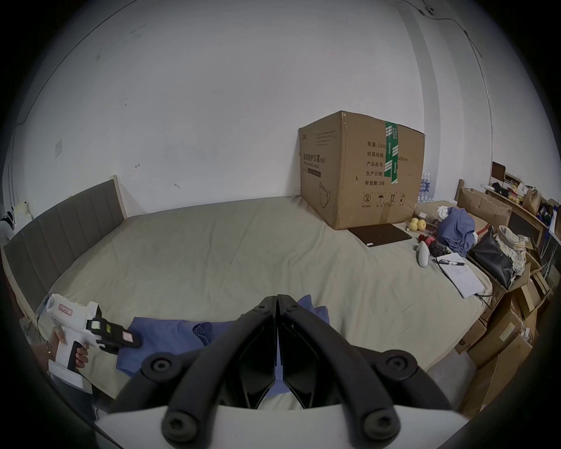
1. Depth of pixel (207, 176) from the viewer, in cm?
Roughly 107.6cm from the viewpoint.
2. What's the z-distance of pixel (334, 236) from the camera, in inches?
Close to 25.5in.
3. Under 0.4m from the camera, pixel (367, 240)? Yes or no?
no
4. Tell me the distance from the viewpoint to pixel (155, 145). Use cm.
89.3cm from the camera.
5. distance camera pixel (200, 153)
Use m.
I'd say 1.000m.
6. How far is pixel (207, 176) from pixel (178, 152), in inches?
My estimate is 11.2in.
